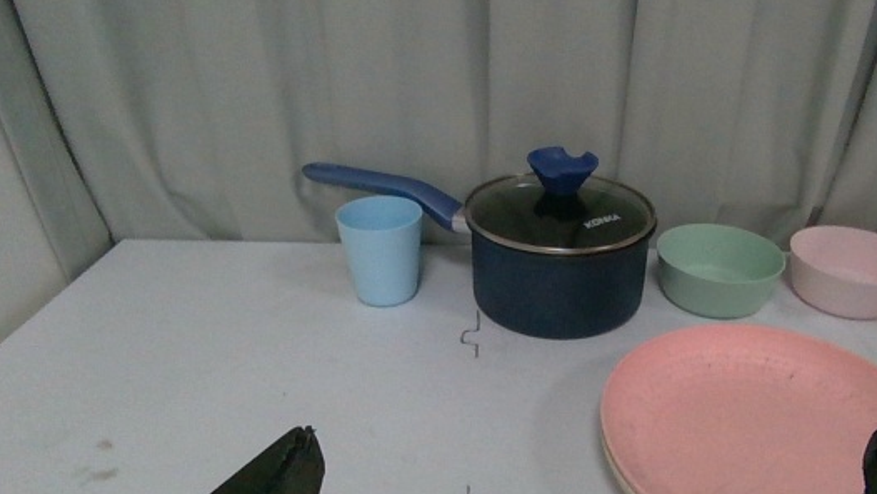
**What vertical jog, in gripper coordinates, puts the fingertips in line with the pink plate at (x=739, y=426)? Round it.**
Down by 25 cm

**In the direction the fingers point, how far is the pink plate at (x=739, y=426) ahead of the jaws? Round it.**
28 cm

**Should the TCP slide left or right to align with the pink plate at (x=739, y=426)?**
Right

